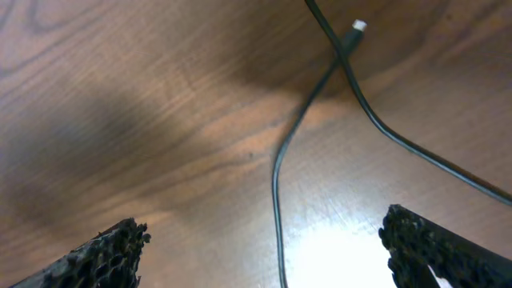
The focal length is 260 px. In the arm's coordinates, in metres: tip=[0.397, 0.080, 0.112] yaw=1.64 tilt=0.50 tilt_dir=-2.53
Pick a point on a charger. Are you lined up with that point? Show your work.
Charger: pixel (275, 173)
Going straight down, the gripper lands at: (294, 186)
Gap right in the image ≈ -0.014 m
Gap up in the image ≈ 0.011 m
Image right, in the arm's axes = (cos(yaw), sin(yaw)) = (cos(1.64), sin(1.64)) = (-0.069, 0.998)
Image up, in the arm's axes = (-sin(yaw), cos(yaw)) = (-0.998, -0.069)
Move = gap right · image right + gap up · image up = -0.014 · (-0.069, 0.998) + 0.011 · (-0.998, -0.069) = (-0.010, -0.015) m
Goal = tip + move = (0.397, 0.080) + (-0.010, -0.015) = (0.387, 0.065) m
Distance to move = √((-0.010)² + (-0.015)²) = 0.018 m
Lined up (within 0.02 m)? 0.018 < 0.02, so yes
